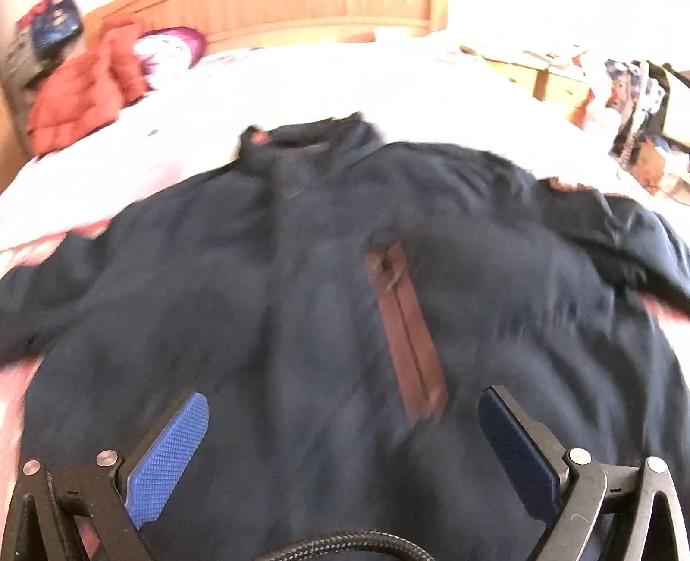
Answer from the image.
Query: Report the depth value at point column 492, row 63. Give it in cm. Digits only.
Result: 111.3
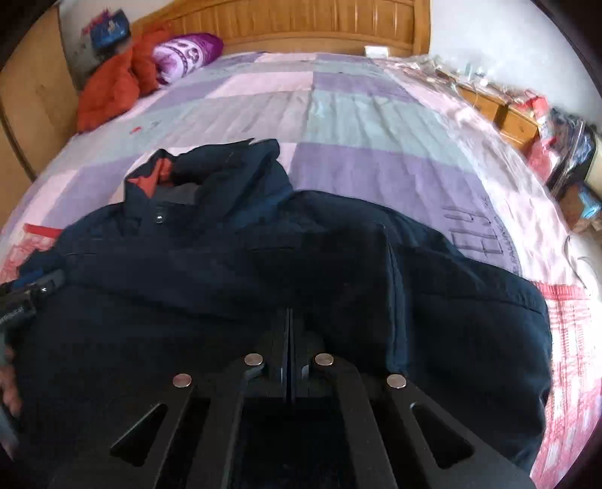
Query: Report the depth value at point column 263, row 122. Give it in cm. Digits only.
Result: 41.0
